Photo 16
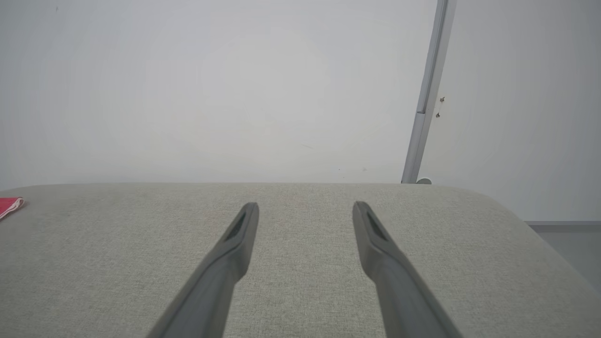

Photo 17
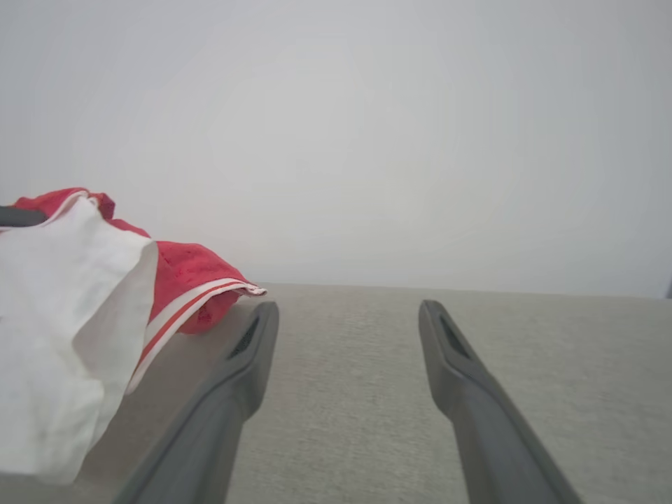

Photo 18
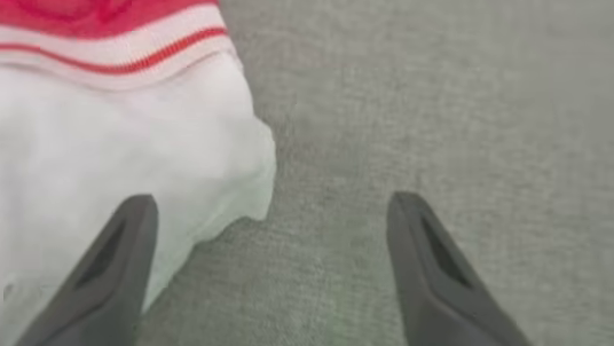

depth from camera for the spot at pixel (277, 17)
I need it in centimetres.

20.0cm.

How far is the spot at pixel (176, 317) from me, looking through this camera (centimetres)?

15.3cm.

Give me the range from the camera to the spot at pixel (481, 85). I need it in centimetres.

20.5cm.

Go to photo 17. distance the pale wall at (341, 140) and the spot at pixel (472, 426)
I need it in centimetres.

42.6cm.

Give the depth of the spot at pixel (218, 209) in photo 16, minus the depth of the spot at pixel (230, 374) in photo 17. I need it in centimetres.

28.3cm.

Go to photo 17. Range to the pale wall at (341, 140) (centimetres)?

45.3cm.

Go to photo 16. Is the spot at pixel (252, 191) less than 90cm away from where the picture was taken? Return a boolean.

True

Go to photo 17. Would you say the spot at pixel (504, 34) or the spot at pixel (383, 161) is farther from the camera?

The spot at pixel (383, 161).

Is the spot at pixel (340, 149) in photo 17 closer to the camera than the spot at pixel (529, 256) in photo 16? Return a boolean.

False

